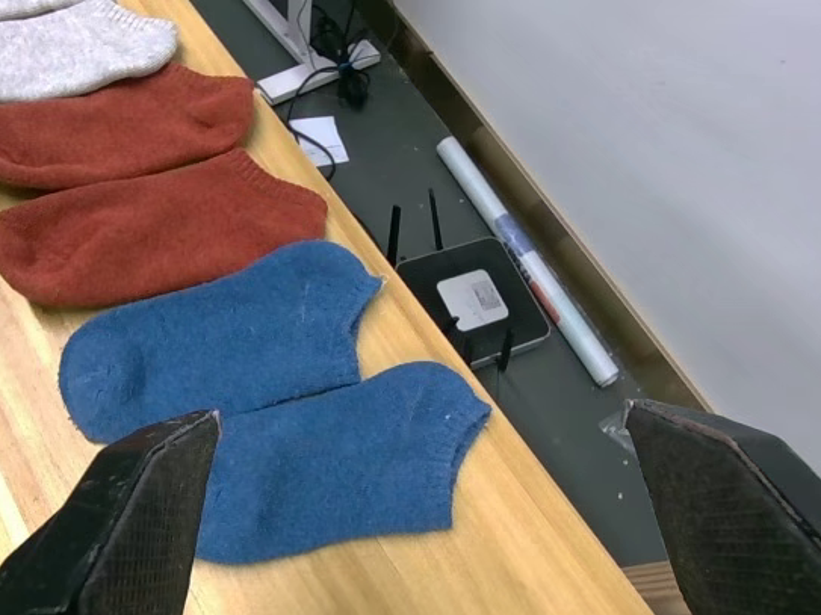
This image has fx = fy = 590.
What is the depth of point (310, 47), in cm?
130.8
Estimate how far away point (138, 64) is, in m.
0.37
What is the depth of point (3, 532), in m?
0.27
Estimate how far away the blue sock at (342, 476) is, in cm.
30.3
